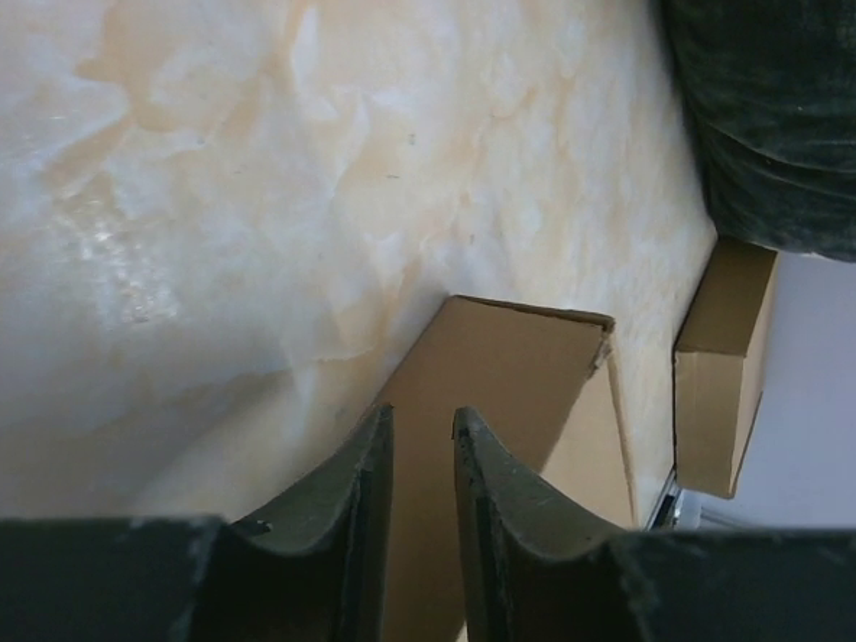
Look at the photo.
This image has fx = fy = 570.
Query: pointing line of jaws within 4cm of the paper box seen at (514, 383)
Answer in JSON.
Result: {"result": true}
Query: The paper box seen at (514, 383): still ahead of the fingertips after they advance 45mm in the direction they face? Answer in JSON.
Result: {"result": false}
